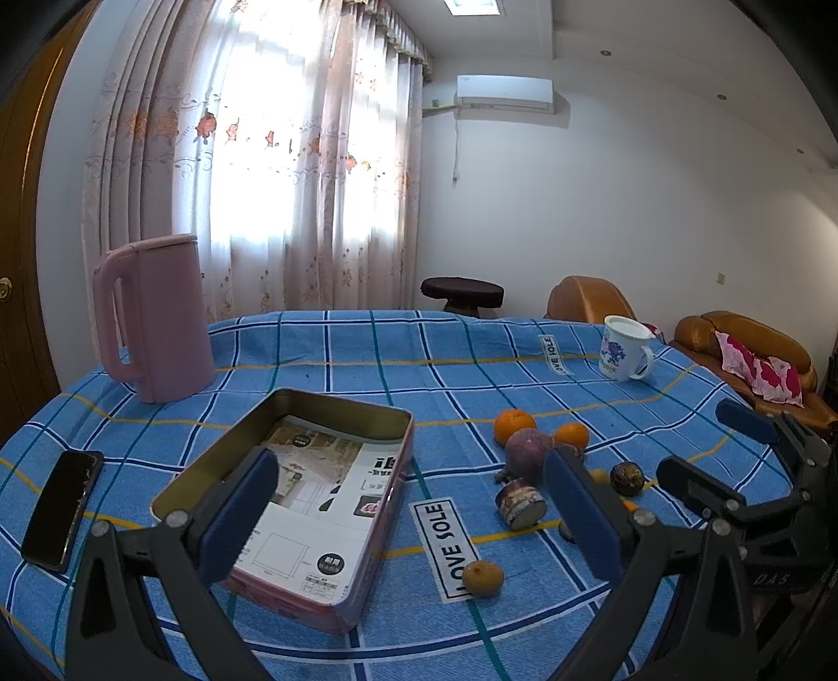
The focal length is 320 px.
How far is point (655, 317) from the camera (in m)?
2.118
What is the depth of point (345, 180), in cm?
154.4
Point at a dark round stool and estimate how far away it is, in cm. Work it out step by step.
Location: (462, 294)
Edges: (420, 287), (501, 304)
Span in the image = √((501 − 420)² + (304 − 287)²) = 83 px
True span ≈ 59.0 cm
Distance = focal length × true span / span in the image = 320 × 59.0 / 83 = 227.5 cm
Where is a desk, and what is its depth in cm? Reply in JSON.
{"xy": [367, 341], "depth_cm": 50.1}
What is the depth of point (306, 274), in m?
1.413
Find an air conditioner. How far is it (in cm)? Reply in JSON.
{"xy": [504, 95], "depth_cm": 181.8}
